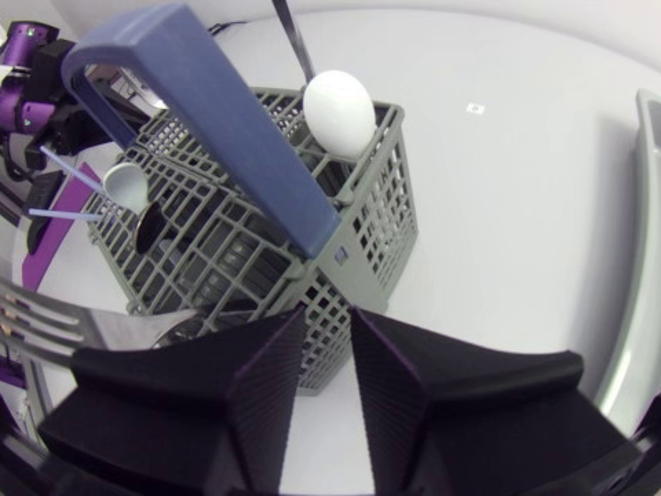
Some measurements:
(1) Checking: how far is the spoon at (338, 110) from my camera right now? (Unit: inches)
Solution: 4.3 in.
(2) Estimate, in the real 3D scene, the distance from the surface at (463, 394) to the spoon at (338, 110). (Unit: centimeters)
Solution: 10.2 cm.
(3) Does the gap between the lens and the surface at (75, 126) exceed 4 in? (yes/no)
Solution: Yes.
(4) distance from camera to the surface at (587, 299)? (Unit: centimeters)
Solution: 16.3 cm.
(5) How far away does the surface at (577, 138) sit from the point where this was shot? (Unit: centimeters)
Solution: 21.8 cm.
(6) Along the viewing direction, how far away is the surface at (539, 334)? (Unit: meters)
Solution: 0.168 m.
